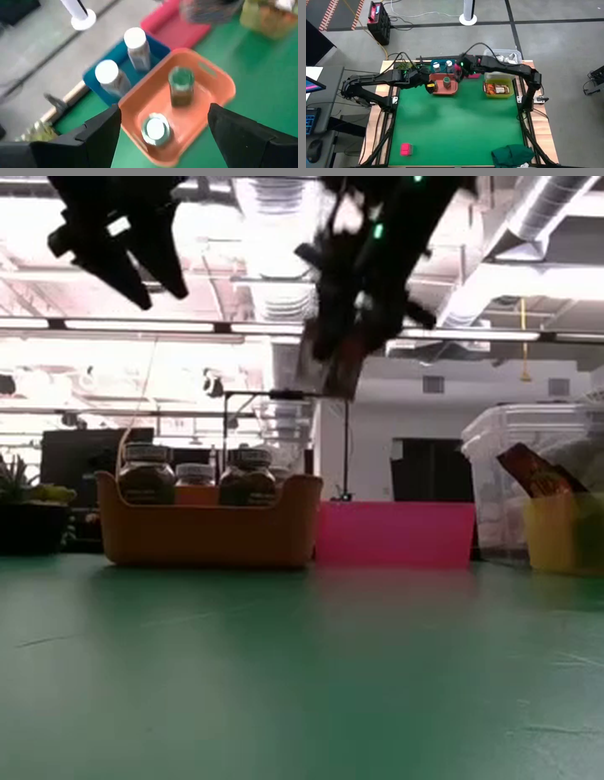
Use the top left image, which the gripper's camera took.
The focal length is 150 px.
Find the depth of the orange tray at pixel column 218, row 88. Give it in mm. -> 320 millimeters
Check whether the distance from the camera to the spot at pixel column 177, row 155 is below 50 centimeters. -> yes
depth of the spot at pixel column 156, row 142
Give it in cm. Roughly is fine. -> 22 centimeters
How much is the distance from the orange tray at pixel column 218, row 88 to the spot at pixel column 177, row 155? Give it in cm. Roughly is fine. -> 16 centimeters
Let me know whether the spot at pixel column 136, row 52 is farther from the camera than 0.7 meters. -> no
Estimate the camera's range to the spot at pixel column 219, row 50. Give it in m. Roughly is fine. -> 0.40 meters
